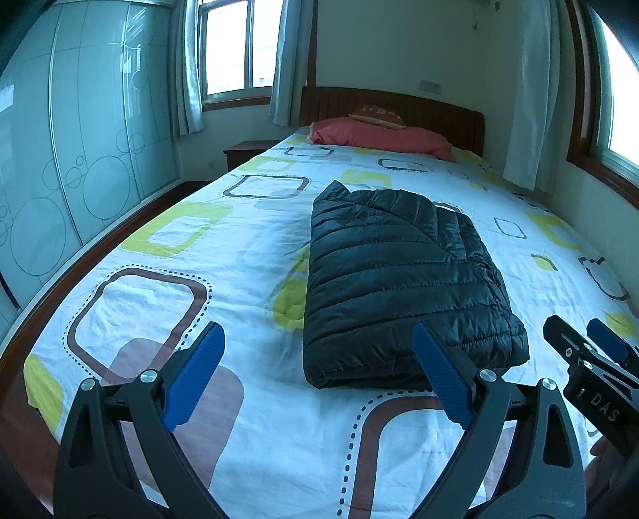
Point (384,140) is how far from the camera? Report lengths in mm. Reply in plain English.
In camera coordinates, point (384,140) has a depth of 1225 mm.

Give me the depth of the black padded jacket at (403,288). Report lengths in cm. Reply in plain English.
The black padded jacket at (403,288) has a depth from the camera of 23 cm.

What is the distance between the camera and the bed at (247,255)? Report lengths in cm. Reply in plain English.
From the lens, the bed at (247,255) is about 41 cm away.

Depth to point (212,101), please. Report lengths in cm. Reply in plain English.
Measured from the camera, point (212,101) is 176 cm away.

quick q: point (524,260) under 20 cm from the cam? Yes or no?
No

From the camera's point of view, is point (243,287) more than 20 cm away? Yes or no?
Yes

